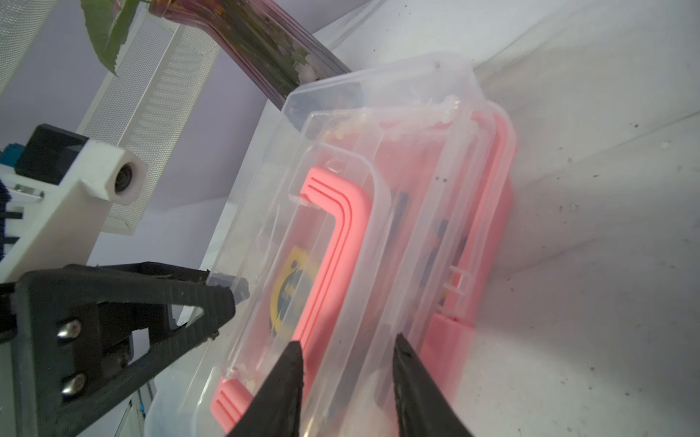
What's the depth of the spot at [619, 174] in this frame? Report lengths in cm. A rough figure will do. Say it as you would aloud. -> fifteen centimetres
how far away is the spot at [583, 329] from the pink handle at [340, 241]
Report lengths in cm. A rough figure will do. Say it as you would aloud. -> fifteen centimetres
Estimate how far from the lens the pink handle at [340, 241] is. Report lengths in cm. A rough figure will do. Say it as you would aloud. -> eleven centimetres
I'd like the distance from the camera to the spot at [366, 48]. Report lengths in cm. A rough figure will do. Say it as you would aloud. -> thirty-eight centimetres
Determine whether the spot at [190, 221] is positioned farther from the camera than the spot at [625, 245]. Write 1 for yes and 0 for no. -> 1
More than 6.1 centimetres between the camera and the spot at [362, 222]? Write 1 for yes and 0 for no. -> 1
The spot at [583, 329] or the spot at [380, 30], farther from camera? -> the spot at [380, 30]
